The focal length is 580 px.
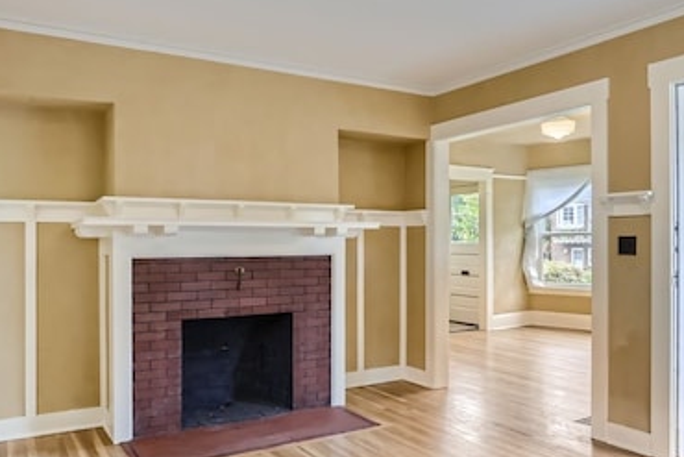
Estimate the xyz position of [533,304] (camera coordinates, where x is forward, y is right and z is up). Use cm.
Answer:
(902, 295, -118)

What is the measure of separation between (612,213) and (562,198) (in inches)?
205

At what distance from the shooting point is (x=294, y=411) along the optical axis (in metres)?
4.39

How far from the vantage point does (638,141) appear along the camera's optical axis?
3660 millimetres

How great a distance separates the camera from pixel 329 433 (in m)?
3.94

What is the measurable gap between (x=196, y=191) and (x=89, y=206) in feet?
2.45

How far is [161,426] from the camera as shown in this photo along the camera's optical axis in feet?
12.8

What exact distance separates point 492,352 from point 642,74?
4.09m

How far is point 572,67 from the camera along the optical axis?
4036 millimetres

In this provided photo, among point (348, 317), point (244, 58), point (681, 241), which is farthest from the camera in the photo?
point (348, 317)

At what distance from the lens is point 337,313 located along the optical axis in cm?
465

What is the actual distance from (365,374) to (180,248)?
2.25 meters

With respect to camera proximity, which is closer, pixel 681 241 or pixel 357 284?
pixel 681 241

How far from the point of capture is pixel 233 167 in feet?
14.2

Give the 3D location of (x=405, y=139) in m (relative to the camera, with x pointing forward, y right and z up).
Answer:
(5.32, 0.58, 0.81)

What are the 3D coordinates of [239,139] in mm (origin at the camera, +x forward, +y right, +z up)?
(4358, -774, 664)

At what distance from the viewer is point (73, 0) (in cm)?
330

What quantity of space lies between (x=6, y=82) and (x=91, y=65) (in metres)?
0.52

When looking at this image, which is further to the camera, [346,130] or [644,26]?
[346,130]

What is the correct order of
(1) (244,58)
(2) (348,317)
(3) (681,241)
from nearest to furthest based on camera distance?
(3) (681,241)
(1) (244,58)
(2) (348,317)

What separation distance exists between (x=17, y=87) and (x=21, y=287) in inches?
51.5

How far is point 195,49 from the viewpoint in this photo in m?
4.13
